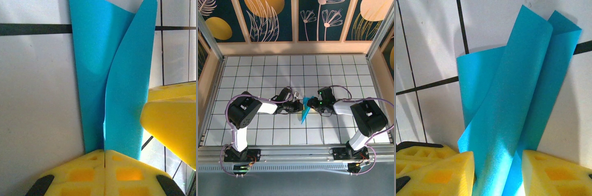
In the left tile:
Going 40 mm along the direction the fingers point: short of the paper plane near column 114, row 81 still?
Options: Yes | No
No
